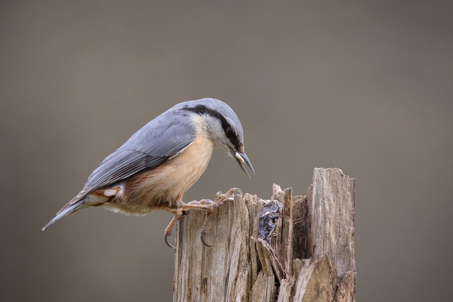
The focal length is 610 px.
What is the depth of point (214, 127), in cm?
34.1
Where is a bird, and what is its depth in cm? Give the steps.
Location: (165, 164)
Endpoints: (44, 230), (239, 121)
Apparent size = √((239 − 44)² + (230 − 121)²) = 223 px
Real size ≈ 12.0 cm
Depth = focal length × real size ÷ apparent size = 610 × 12.0 ÷ 223 = 32.8 cm
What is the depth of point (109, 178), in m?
0.323
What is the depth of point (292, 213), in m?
0.274
